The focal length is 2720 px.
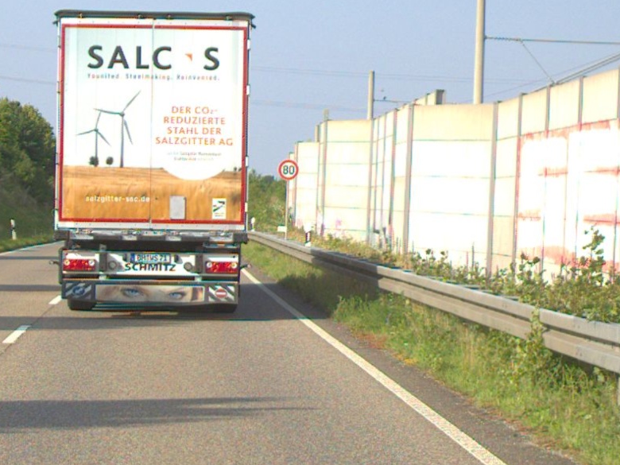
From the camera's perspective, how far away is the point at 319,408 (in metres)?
20.5

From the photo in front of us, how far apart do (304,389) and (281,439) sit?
484 cm

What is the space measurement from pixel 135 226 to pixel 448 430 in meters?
16.5

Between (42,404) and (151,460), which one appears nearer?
(151,460)

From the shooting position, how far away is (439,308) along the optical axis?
111 feet

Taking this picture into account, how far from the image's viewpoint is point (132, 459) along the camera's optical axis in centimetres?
1604

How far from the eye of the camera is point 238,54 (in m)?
35.0

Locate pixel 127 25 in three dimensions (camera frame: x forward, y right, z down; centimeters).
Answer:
(3476, -233, -262)

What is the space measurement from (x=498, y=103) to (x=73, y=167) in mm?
46669

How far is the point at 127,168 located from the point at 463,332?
8.07 m

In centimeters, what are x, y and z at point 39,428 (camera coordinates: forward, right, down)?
(1813, -181, 130)

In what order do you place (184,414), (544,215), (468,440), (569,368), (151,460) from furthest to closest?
1. (544,215)
2. (569,368)
3. (184,414)
4. (468,440)
5. (151,460)

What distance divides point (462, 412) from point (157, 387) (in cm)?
321

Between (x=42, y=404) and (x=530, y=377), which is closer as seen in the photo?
(x=42, y=404)

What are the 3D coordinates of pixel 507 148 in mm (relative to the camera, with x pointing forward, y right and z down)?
(74125, 5341, -2267)

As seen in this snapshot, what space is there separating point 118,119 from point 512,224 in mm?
39409

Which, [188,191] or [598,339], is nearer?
[598,339]

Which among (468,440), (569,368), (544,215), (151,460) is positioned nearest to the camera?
(151,460)

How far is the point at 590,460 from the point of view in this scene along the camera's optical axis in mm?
16750

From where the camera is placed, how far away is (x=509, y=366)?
2421cm

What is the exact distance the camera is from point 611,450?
16.2 meters

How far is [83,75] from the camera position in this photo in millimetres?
34905

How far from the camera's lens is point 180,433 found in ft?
59.2
